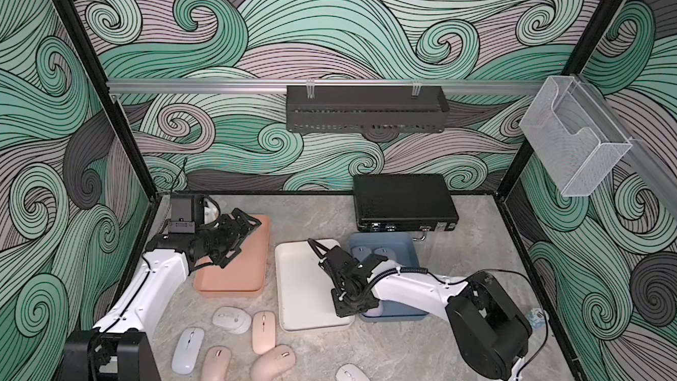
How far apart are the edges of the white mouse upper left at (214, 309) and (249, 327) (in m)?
0.110
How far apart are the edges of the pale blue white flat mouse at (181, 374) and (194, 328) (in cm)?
10.6
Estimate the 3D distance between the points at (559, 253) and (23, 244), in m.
1.278
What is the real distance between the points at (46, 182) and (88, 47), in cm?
34.9
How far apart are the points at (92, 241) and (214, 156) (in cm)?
42.6
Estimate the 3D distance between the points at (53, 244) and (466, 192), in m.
1.195
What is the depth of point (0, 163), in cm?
67.1
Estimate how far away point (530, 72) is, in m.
0.966
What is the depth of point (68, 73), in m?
0.862
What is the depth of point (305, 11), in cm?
85.2
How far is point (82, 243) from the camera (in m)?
0.911
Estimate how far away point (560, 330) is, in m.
0.978
